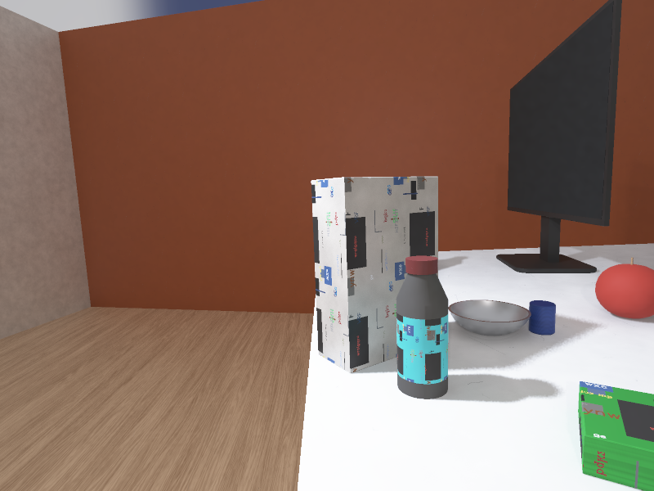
Report the depth value at the box at <367, 260>.
422 millimeters
What distance is the monitor at <566, 139> from the camera at?
812 millimeters
Need depth of the bottle at <422, 331> from the camera.
357 millimeters
